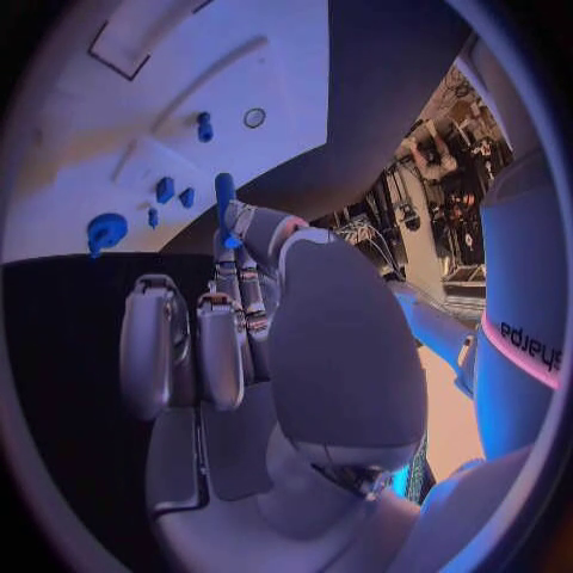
- Of the spot at pixel (289, 168) and the spot at pixel (168, 186), which has the smaller depth? Reply in plain English.
- Of the spot at pixel (289, 168) and the spot at pixel (168, 186), nearest the camera position is the spot at pixel (168, 186).
- Give the depth of the spot at pixel (380, 211) relative to the camera. Roughly is fine. Reply in plain English.
- The spot at pixel (380, 211) has a depth from the camera of 520 mm.
- Estimate how far from the lens the spot at pixel (277, 164) is. Roughly is fine. Reply in plain English.
- The camera is separated from the spot at pixel (277, 164) by 223 mm.
- how much further back is the spot at pixel (315, 199) compared to the spot at pixel (179, 184)
Roughly is fine. Reply in plain English.
- With the spot at pixel (179, 184) set to zero depth, the spot at pixel (315, 199) sits at 272 mm.
- What's the distance from my viewpoint to the spot at pixel (225, 111)? Roughly is fine. Reply in plain English.
- Along the camera's viewing axis, the spot at pixel (225, 111) is 107 mm out.
